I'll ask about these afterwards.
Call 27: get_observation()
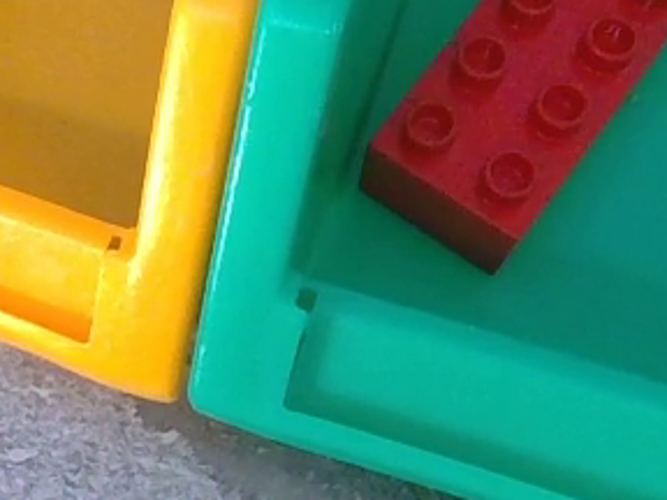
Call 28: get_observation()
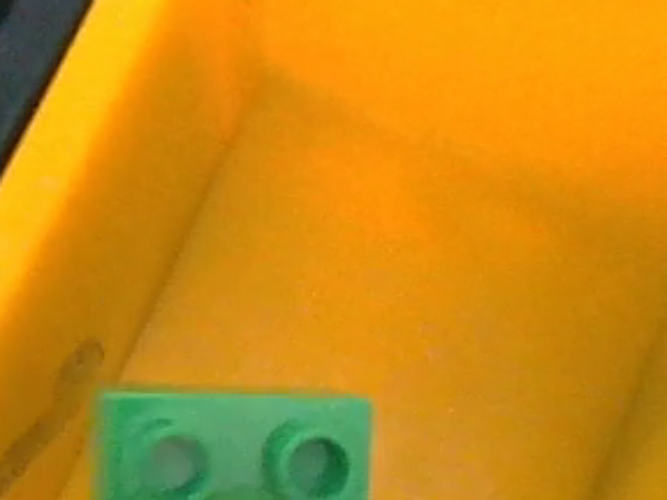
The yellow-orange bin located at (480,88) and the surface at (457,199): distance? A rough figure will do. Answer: 3 centimetres
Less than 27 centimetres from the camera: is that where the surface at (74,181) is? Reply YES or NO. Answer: YES
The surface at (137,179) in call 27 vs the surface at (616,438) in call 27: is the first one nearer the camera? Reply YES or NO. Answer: NO
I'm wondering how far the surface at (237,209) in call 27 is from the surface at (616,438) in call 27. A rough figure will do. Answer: 6 centimetres
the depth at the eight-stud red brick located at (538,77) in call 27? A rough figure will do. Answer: 17 centimetres
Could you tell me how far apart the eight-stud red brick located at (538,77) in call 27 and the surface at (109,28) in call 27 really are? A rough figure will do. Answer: 9 centimetres
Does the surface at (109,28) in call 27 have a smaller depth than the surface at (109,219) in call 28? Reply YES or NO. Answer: NO
